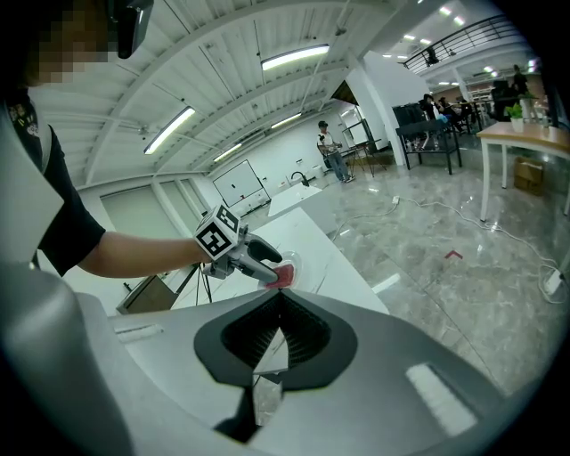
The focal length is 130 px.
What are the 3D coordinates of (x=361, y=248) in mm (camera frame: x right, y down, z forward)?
(799, 256, 1270)

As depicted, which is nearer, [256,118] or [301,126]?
[256,118]

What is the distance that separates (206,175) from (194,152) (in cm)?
164.1

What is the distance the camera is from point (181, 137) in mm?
2469

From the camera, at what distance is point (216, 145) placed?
13.455 feet

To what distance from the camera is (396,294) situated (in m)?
0.713

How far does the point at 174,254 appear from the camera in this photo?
0.217m

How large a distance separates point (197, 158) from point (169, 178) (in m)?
1.243

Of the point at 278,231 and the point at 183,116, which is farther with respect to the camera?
the point at 183,116

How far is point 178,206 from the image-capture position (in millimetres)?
3600

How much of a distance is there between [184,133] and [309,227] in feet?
12.497

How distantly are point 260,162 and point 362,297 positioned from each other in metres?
5.548

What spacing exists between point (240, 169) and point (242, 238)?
12.552 ft

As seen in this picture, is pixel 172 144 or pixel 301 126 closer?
pixel 172 144

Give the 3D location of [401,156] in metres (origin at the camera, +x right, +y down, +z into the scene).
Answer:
(2.713, -1.570, 2.331)

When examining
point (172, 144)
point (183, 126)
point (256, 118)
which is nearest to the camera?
point (183, 126)

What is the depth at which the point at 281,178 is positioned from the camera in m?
5.188

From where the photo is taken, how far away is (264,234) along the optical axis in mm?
680

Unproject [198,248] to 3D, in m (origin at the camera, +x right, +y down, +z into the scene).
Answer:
(-0.174, 0.050, 0.245)

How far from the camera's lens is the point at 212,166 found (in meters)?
4.947

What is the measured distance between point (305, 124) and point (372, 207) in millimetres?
4722

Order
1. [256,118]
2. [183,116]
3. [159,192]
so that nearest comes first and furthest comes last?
[183,116] → [159,192] → [256,118]

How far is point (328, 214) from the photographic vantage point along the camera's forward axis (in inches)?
67.15
